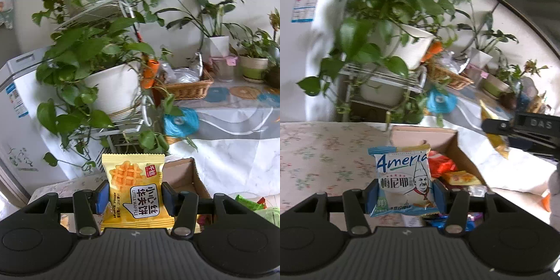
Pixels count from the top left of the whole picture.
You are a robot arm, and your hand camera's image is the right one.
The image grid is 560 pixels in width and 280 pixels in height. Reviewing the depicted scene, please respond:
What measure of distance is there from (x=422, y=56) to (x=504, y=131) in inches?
14.36

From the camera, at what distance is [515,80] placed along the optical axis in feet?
2.266

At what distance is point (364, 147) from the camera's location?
0.385 meters

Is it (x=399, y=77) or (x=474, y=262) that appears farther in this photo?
(x=399, y=77)

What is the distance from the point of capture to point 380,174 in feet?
0.429

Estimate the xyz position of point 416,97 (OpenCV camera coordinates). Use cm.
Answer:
(-0.8, -11.2, 41.1)

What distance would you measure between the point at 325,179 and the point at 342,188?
0.040 m

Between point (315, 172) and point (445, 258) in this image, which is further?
point (315, 172)

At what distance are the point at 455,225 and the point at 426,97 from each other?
393mm

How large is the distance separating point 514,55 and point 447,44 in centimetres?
53.4

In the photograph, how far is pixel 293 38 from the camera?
0.223 m

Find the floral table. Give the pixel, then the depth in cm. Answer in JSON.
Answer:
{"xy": [290, 161], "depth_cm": 26.0}

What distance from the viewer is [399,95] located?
66.3cm

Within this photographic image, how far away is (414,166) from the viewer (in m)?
0.136

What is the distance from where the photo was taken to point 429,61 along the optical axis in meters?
0.514

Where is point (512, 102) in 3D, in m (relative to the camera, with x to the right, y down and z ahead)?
(0.478, -0.194, 0.717)

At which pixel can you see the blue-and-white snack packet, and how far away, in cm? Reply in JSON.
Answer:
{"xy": [403, 181], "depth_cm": 13.1}

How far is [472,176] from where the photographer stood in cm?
31.8

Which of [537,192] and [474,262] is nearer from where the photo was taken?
[474,262]

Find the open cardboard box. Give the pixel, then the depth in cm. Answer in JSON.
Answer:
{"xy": [451, 140], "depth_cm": 44.2}
